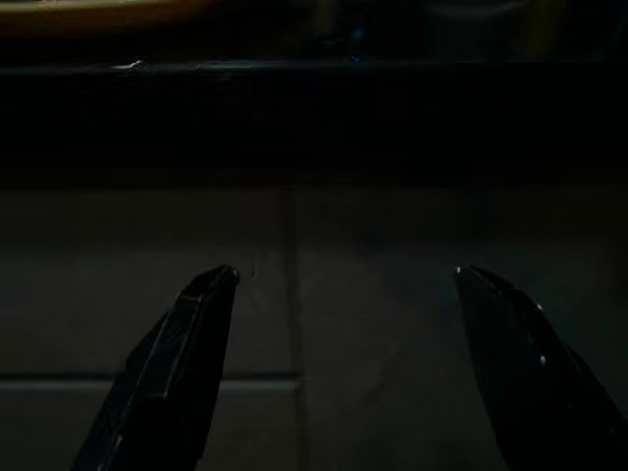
| depth of pixel (522, 325) | 79 mm. |
| pixel (159, 350) vs pixel (5, 293) closest | Pixel (159, 350). |
| farther one between pixel (103, 290) and pixel (205, 69) | Pixel (103, 290). |
| pixel (317, 258) distance from pixel (159, 350) | 157 mm. |
| farther from camera (pixel (480, 363) vs pixel (317, 258)) | Pixel (317, 258). |
| pixel (205, 69) / pixel (103, 290) distance | 170 mm. |
